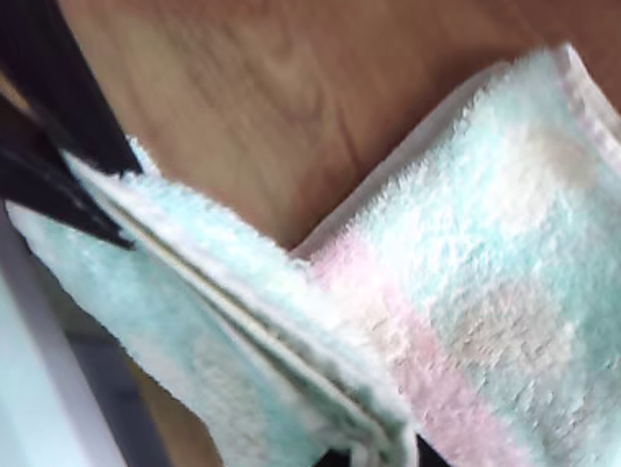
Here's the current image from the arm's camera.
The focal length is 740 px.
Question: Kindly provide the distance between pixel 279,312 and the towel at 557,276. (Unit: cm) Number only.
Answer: 12.1

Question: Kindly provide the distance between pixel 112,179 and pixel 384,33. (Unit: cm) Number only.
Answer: 14.6

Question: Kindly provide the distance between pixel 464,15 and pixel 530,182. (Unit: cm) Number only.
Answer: 5.9

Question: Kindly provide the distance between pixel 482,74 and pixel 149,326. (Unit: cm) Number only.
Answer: 13.6

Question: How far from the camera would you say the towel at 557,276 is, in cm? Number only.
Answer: 22.2

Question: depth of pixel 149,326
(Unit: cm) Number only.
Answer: 16.5

